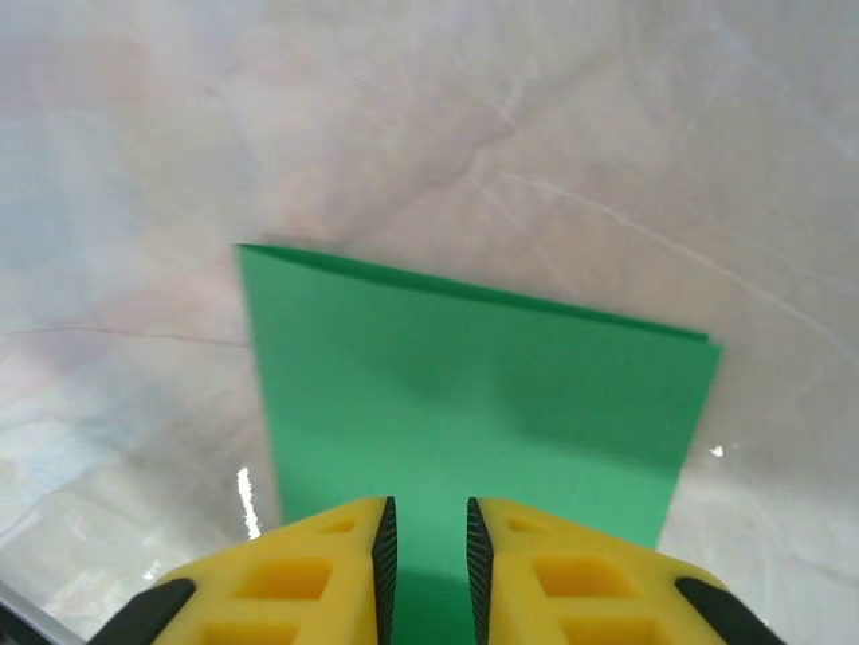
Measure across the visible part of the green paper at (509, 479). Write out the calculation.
Physical size ~ 9.8 cm
Opposite edges: (271, 430), (665, 512)
Size in the image = sqrt((665 - 271)**2 + (512 - 430)**2) = 402 px
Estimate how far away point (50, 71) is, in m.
0.123
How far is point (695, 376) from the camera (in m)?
0.086
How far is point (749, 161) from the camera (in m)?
0.070
